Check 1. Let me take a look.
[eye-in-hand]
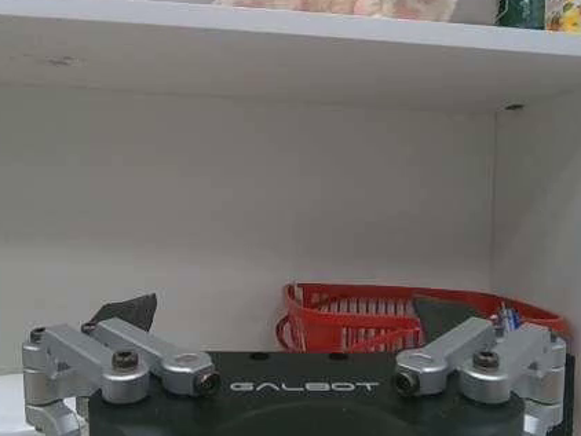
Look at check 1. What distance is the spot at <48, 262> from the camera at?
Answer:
598mm
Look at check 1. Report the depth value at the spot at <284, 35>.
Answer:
388mm
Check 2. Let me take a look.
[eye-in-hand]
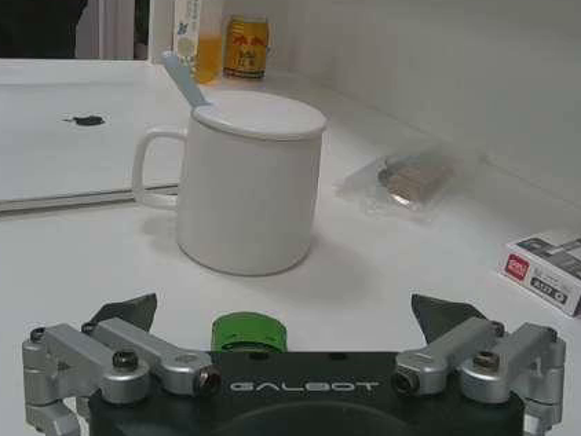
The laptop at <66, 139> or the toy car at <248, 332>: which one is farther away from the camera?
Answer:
the laptop
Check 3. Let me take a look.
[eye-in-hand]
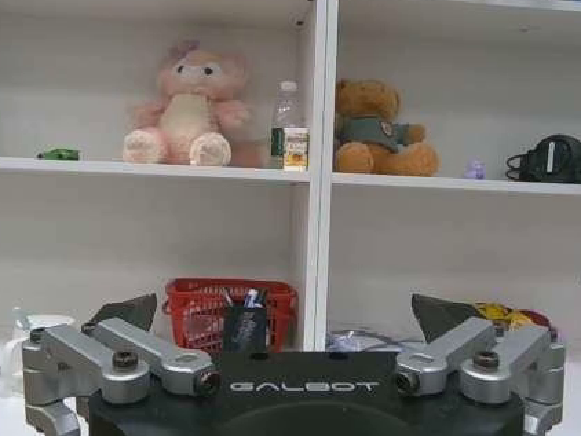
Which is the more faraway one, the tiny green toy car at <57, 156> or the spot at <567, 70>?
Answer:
the spot at <567, 70>
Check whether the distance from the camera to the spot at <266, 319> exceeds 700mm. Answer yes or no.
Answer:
yes
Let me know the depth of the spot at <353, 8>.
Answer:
1032mm
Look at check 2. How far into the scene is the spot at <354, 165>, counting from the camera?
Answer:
544mm
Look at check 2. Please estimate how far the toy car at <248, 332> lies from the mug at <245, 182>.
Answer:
91mm
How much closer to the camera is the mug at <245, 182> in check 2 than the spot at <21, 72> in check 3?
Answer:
787mm
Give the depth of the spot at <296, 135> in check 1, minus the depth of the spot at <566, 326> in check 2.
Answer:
285mm
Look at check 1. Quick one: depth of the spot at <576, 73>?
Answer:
457mm
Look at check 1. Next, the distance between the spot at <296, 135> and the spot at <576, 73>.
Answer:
289mm
